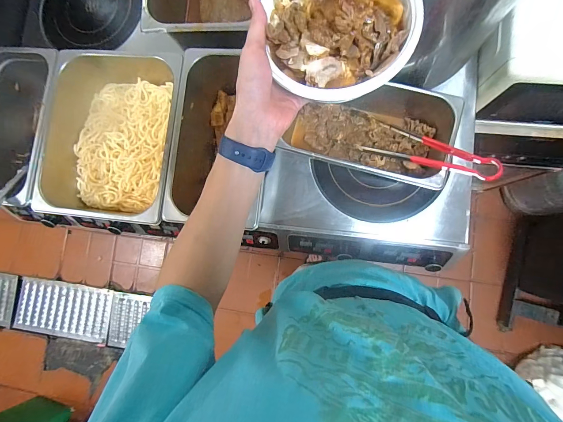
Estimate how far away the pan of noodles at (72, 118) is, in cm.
60.6
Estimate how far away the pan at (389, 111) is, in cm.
58.8
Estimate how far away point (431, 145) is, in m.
0.52
